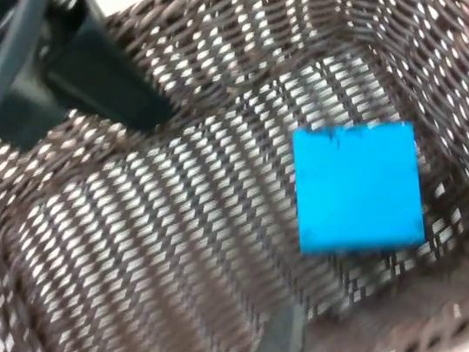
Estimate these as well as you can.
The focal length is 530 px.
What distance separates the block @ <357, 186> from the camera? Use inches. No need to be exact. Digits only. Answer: 9
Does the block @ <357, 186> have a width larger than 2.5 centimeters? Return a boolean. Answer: true
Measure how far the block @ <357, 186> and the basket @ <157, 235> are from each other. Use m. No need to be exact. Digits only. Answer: 0.17
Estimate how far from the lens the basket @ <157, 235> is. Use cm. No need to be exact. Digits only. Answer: 34
